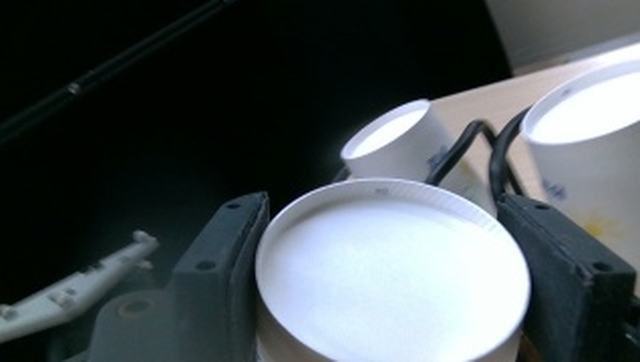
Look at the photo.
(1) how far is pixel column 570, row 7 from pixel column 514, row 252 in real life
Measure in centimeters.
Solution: 170.6 centimetres
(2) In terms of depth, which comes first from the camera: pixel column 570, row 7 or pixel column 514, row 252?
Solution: Pixel column 514, row 252 is closest.
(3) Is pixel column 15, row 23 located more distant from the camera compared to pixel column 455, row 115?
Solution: Yes.
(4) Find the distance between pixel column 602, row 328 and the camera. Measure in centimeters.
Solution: It's 6.7 centimetres away.
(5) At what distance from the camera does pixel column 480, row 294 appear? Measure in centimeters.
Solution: It's roughly 7.8 centimetres from the lens.
